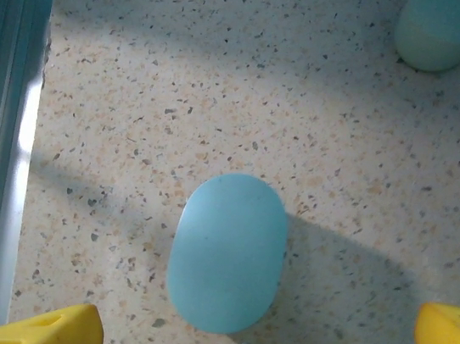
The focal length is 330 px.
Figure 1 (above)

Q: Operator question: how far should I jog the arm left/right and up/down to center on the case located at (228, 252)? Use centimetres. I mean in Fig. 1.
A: Left by 1 cm; up by 0 cm
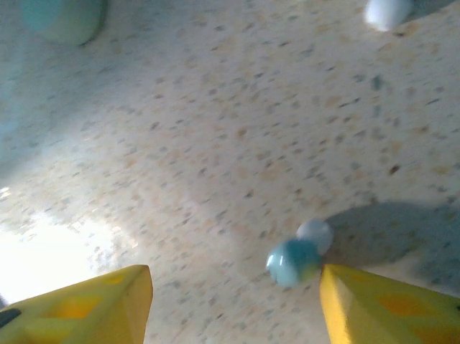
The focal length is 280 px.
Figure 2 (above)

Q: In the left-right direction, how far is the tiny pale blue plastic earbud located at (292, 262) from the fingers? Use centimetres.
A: Right by 2 cm
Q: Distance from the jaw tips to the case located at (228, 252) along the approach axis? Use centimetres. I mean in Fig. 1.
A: About 3 cm
